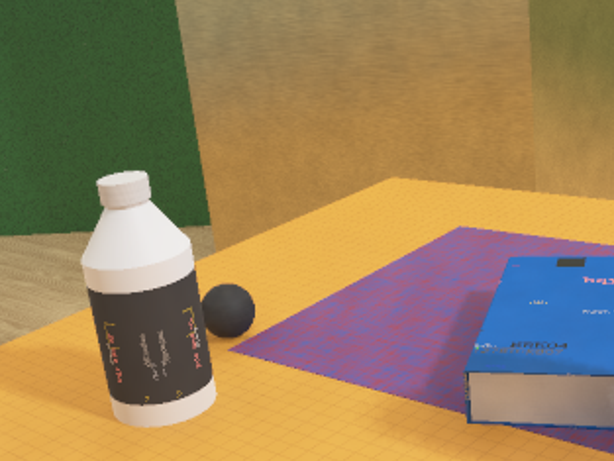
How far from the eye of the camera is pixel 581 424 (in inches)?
22.14

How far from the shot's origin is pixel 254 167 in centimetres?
208.3

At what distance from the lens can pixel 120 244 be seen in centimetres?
59.8

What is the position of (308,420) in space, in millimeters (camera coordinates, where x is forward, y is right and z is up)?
(608, 1, -113)

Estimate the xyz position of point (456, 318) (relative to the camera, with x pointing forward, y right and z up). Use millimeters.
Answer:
(727, 105, -62)

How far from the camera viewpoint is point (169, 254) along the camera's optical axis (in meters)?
0.603

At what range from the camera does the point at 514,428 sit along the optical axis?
0.571 metres

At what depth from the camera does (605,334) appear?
1.952 feet

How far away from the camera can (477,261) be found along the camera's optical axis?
83.1cm

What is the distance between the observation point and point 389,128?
1815 mm

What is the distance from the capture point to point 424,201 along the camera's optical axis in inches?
39.89
